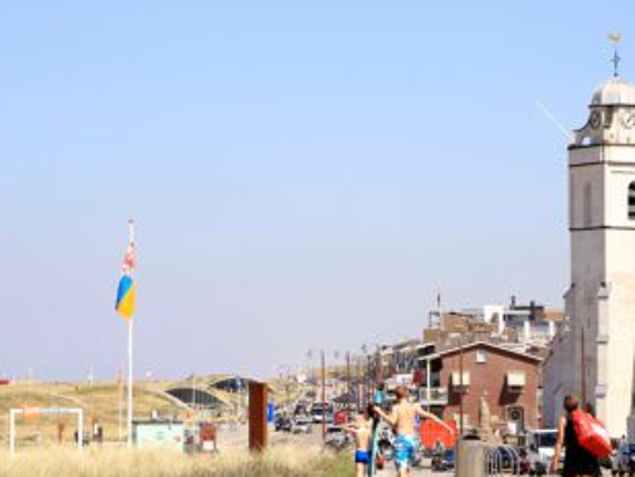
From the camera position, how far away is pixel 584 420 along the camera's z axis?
93.5ft

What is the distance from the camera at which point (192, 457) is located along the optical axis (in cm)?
5118

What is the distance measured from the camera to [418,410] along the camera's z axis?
33.6m

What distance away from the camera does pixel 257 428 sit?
53.8 metres

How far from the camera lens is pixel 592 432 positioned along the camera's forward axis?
2815 cm

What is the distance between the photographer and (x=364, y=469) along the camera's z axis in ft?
118

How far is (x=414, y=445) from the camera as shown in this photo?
32.5m

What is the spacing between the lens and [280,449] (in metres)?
54.0
